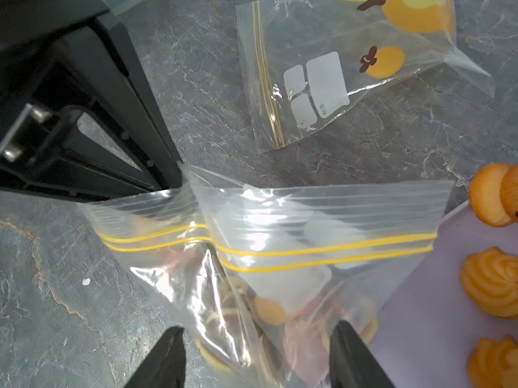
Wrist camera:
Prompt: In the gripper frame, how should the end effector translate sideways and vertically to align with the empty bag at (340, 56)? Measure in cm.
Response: Right 7.5 cm, then up 6.5 cm.

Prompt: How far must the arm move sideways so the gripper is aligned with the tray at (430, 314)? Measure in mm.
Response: Right 120 mm.

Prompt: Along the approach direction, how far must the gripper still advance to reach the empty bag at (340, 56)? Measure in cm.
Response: About 21.6 cm.

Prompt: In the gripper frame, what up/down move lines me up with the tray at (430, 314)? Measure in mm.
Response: Down 77 mm.

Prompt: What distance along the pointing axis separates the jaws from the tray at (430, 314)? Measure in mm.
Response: About 80 mm.

